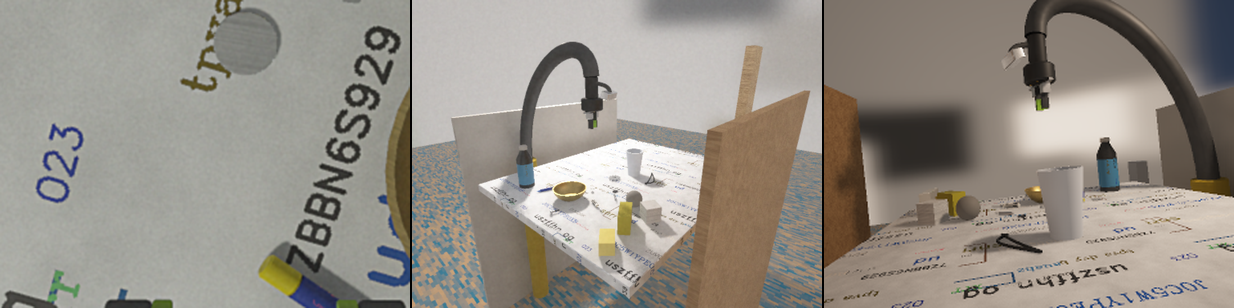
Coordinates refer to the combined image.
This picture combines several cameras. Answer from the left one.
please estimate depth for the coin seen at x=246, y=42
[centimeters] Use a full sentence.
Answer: The coin seen at x=246, y=42 sits 34.9 cm from the camera.
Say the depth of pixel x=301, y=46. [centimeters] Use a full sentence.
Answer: Pixel x=301, y=46 appears at a camera distance of 35.1 cm.
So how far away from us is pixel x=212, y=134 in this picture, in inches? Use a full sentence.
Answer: Relative to the camera, pixel x=212, y=134 sits at a depth of 14.2 in.
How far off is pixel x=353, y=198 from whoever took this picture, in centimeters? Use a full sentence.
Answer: The range from the camera to pixel x=353, y=198 is 36.7 cm.
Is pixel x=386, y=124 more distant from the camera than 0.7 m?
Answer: no
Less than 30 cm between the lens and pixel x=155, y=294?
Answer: no
